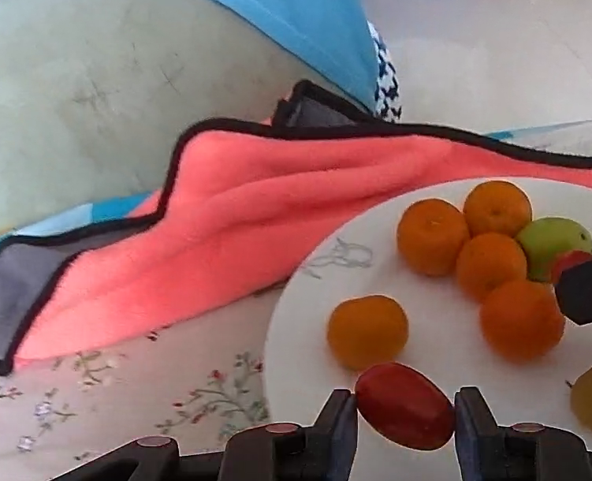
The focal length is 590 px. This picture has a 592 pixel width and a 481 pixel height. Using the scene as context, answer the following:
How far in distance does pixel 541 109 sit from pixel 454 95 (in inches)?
6.79

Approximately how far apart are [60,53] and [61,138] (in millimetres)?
59

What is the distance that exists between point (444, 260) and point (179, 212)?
126 millimetres

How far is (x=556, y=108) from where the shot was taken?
38.78 inches

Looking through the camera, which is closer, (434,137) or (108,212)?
(434,137)

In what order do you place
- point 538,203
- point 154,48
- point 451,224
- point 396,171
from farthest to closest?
point 154,48 > point 396,171 > point 538,203 > point 451,224

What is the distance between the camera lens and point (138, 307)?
0.270m

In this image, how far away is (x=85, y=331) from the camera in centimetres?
26.5

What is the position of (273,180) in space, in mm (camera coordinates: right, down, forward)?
(-11, -30, 290)

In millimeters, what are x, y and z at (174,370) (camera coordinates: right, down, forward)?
(-55, 57, 256)

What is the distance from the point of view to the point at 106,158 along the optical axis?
37.1 cm

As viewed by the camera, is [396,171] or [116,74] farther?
[116,74]

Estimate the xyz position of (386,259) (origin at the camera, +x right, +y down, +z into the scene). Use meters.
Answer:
(0.041, 0.009, 0.268)

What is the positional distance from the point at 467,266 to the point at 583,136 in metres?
0.171

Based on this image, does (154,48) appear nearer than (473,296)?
No

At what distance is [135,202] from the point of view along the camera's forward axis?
14.84 inches

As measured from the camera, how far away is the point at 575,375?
0.674 ft

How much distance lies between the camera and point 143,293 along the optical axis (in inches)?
10.61

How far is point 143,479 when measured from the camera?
84 mm

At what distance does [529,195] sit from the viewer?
0.278 meters

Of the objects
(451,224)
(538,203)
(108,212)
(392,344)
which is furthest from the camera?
(108,212)

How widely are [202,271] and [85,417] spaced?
8.7 centimetres
